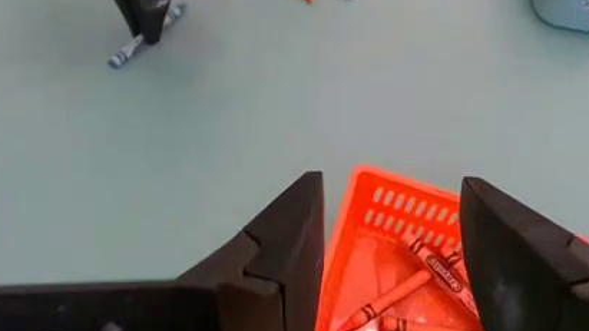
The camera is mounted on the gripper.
If a pointer landed on the orange crayon located at <393, 325> when it was meant for the blue-grey crayon located at <132, 49>, which direction would correct it, left or right? Answer in JSON. Answer: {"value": "left"}
As the camera sees it, on which side, right or left, is the orange crayon located at <393, 325> free to be touched without a sideways swipe also catching the blue-grey crayon located at <132, 49>? Answer in JSON. Answer: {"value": "right"}
